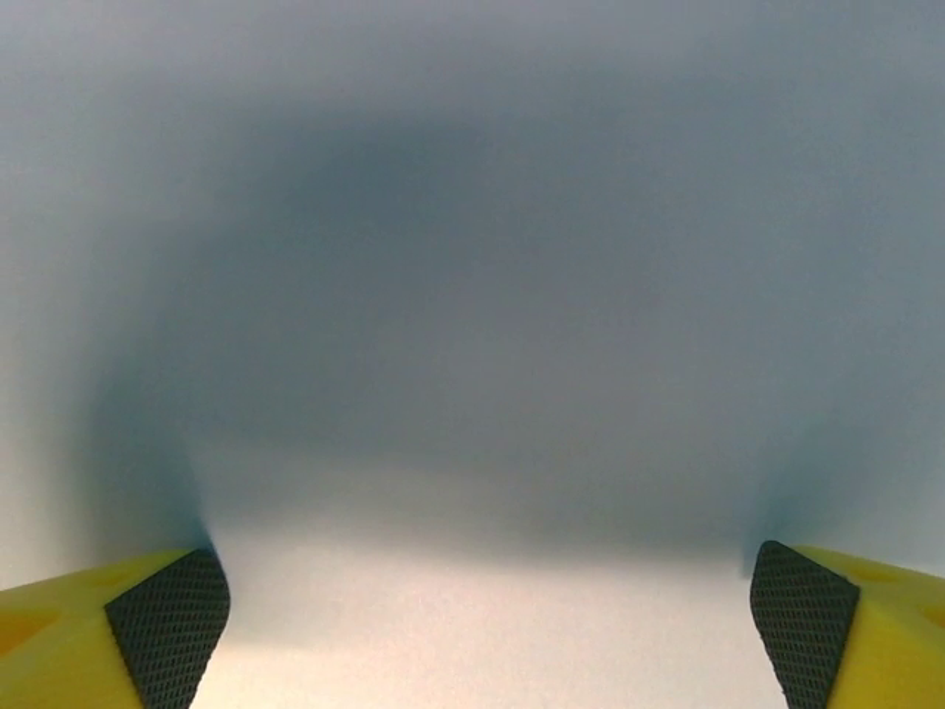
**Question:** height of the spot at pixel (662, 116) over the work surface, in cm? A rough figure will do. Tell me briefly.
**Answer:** Relative to the work surface, the height of the spot at pixel (662, 116) is 0 centimetres.

